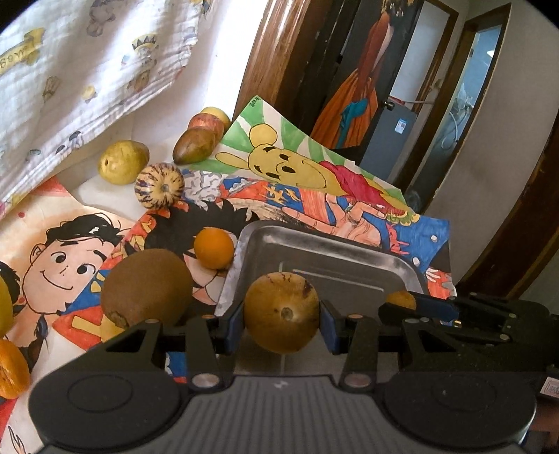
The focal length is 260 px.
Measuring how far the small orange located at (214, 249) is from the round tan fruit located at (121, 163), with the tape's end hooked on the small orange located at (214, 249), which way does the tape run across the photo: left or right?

Left

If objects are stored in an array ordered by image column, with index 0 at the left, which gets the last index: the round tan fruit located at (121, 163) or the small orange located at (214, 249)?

The small orange

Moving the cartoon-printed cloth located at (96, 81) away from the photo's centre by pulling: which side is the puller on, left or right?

Left

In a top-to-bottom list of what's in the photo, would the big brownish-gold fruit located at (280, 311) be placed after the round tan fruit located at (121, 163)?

Yes

